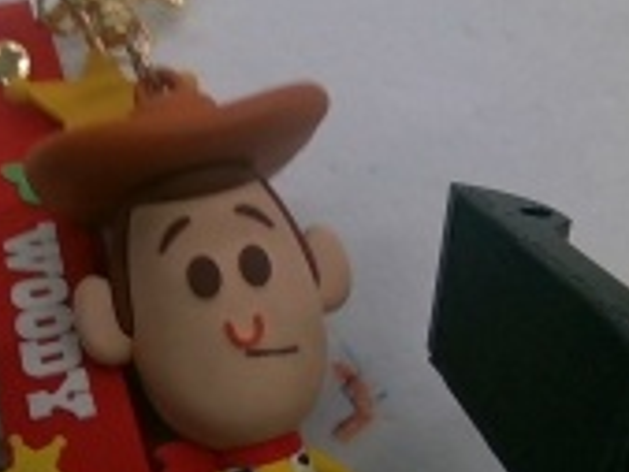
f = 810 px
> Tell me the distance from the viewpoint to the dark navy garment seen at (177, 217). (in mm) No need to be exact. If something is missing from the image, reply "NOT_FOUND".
NOT_FOUND
> how far the spot at (359, 455) from the spot at (429, 265)
(in mm) No need to be exact.
32mm.
> At which pixel can you see the Woody keychain, and how far away, in mm? If something is missing from the image, reply "NOT_FOUND".
(221, 306), 93mm
> What distance separates the spot at (61, 91) from the camera in mm? No need to be exact.
119mm.
